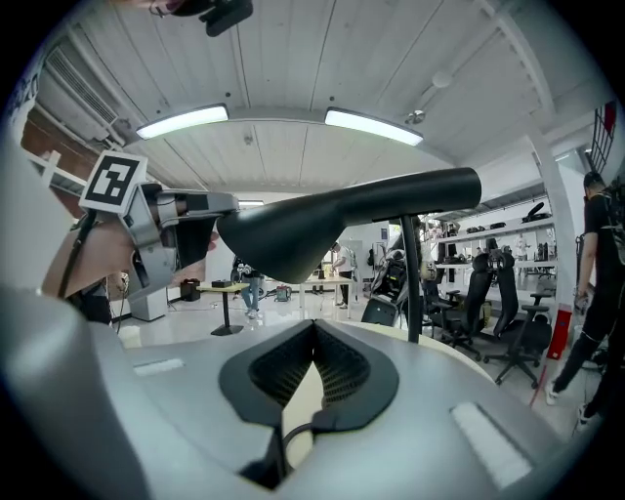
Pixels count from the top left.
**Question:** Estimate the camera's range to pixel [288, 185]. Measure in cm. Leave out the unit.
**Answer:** 282.2

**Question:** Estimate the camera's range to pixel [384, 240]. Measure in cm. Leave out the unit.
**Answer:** 437.7

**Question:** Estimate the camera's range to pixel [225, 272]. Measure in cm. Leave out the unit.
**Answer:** 379.0

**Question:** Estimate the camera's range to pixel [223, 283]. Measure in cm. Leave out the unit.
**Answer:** 157.1

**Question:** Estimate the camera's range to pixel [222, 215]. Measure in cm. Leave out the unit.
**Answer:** 17.2

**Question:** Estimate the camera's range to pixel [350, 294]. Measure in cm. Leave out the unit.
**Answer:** 241.6

